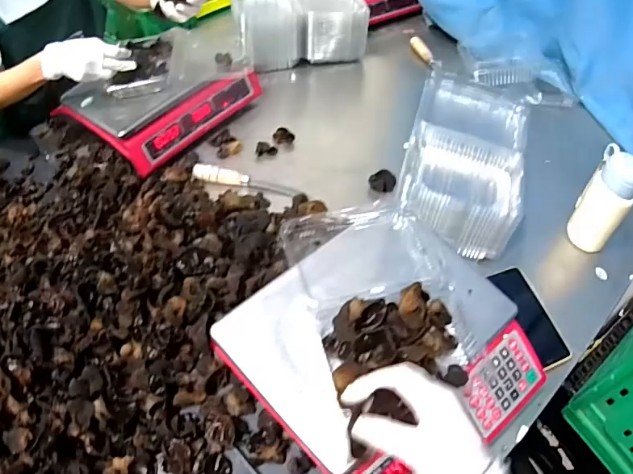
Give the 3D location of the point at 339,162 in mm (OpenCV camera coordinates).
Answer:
(41, -134, 887)

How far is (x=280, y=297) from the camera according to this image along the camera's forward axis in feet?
1.86

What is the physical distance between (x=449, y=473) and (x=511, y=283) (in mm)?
459

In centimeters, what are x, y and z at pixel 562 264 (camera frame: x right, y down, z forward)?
(40.5, 3.1, 75.3)

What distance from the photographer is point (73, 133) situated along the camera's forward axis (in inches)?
35.82

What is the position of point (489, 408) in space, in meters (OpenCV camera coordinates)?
(0.208, 0.197, 0.540)

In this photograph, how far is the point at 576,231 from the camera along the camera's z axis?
0.76 meters

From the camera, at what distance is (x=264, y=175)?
0.84 metres

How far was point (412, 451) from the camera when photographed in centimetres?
34.1

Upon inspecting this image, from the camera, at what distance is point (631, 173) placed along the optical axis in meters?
0.65

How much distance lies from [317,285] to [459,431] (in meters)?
0.27

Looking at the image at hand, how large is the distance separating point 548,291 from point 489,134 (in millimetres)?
270

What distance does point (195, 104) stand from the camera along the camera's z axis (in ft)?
2.81

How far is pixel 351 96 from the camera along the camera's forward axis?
1.06 metres

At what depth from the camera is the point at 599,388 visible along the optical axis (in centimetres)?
51.1

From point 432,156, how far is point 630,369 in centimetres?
41.3
